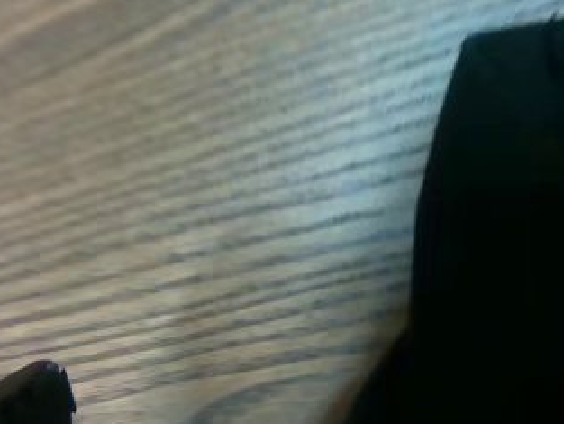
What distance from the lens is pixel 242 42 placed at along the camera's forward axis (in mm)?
133

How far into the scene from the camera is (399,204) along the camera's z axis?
121 millimetres

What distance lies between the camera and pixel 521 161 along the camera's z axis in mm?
104

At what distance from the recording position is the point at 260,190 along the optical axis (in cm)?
13.2

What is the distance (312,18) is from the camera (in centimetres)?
12.7

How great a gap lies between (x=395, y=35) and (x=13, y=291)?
0.116 m

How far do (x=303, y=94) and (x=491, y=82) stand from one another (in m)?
0.040

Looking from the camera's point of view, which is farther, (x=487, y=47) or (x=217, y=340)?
(x=217, y=340)

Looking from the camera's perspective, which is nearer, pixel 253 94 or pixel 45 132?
pixel 253 94

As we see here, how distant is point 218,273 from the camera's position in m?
0.136

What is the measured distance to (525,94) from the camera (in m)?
0.106

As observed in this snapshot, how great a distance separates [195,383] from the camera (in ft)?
0.456

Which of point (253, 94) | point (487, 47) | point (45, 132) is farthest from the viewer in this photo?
point (45, 132)

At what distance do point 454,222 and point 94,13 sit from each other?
10.2 centimetres

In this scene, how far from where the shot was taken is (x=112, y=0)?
14.5 centimetres

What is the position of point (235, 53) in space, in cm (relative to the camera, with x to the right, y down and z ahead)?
(-1.0, -3.6, 13.4)

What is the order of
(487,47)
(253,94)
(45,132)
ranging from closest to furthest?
(487,47)
(253,94)
(45,132)

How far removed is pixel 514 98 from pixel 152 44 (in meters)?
0.085

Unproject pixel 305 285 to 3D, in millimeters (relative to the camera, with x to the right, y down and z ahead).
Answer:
(5, 16, 129)

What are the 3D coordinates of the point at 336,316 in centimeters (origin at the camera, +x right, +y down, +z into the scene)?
(1.2, 2.2, 12.6)

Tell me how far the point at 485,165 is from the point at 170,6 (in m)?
0.083

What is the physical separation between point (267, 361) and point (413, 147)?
57mm

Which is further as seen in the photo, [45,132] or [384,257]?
[45,132]
